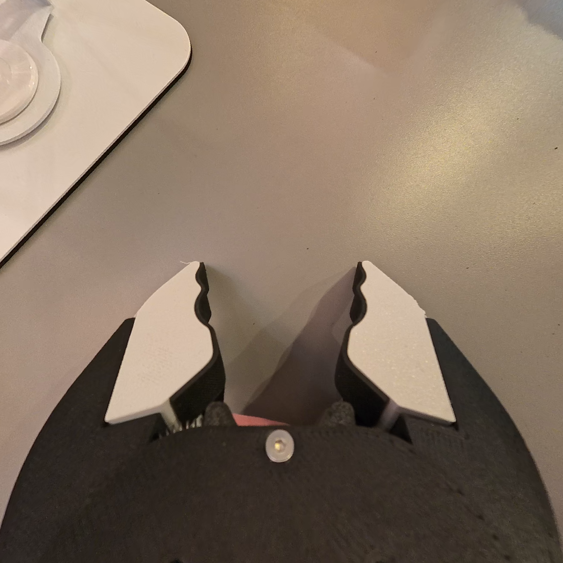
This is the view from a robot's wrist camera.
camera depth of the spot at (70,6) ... 166 millimetres
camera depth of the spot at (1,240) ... 141 millimetres
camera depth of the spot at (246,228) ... 146 millimetres
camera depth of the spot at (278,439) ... 51 millimetres
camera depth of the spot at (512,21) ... 168 millimetres
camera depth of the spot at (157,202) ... 148 millimetres
